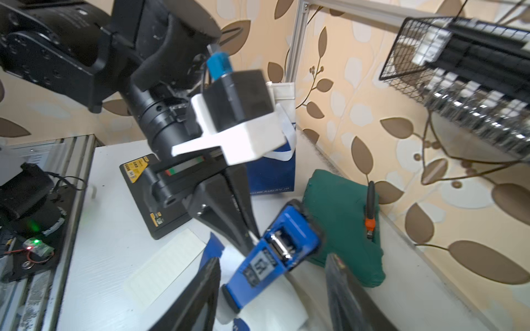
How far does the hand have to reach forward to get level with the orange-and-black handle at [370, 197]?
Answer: approx. 29.9 cm
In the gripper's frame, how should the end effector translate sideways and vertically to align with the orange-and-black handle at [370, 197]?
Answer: 23.7 cm to the right / 17.8 cm down
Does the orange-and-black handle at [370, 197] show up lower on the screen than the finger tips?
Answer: no
